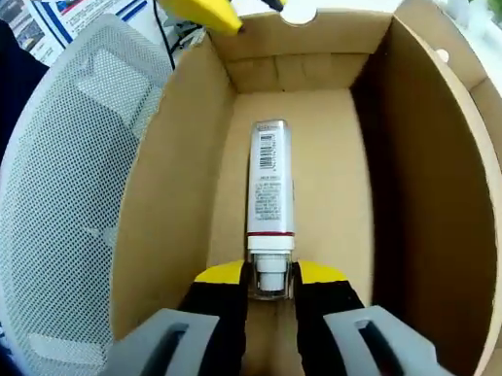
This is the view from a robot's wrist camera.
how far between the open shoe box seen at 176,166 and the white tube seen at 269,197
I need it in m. 0.061 meters
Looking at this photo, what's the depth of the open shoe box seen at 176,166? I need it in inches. 4.6 inches
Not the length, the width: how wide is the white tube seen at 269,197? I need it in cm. 2.9 centimeters
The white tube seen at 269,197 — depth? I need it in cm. 12.7 centimeters
